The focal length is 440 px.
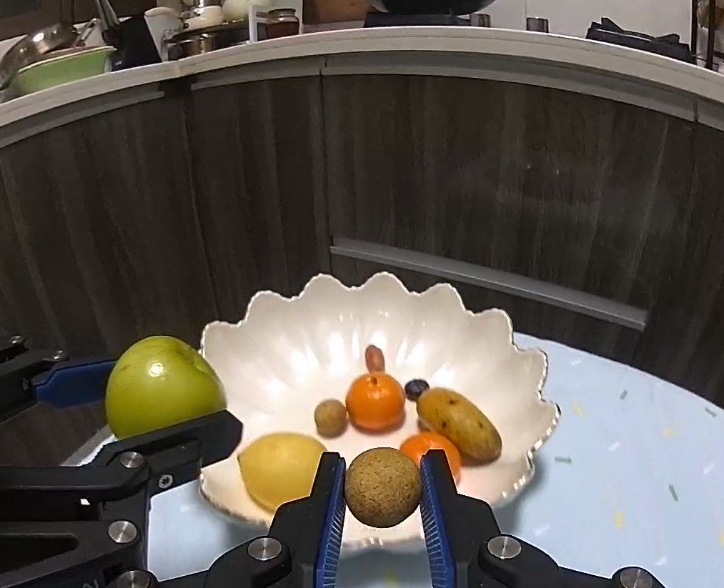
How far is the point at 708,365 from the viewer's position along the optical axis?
553 mm

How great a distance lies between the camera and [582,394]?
14.60 inches

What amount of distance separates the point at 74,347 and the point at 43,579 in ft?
2.917

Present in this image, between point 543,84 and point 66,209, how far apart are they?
0.835 meters

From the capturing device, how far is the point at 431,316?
1.348 feet

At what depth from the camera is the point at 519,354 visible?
0.339 metres

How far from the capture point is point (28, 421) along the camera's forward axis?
0.675 meters

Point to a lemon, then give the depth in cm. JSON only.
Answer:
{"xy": [280, 469], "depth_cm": 25.2}

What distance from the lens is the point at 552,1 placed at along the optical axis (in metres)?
0.870

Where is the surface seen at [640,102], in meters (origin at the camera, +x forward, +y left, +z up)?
(0.468, -0.366, 0.273)

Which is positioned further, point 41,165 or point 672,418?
point 41,165

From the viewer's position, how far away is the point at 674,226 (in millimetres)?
513

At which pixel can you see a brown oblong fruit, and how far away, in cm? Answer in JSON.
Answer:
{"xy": [459, 423], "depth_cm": 28.9}

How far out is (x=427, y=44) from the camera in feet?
1.856

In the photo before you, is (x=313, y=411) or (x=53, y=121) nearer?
(x=313, y=411)

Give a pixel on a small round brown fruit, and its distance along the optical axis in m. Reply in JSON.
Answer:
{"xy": [382, 487], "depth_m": 0.101}

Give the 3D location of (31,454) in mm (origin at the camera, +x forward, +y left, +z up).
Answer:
(680, 700, -305)

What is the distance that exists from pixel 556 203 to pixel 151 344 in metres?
0.602

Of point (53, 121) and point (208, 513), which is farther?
point (53, 121)

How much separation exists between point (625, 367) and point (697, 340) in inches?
11.79

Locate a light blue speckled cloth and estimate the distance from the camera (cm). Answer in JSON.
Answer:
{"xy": [647, 471], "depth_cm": 28.3}
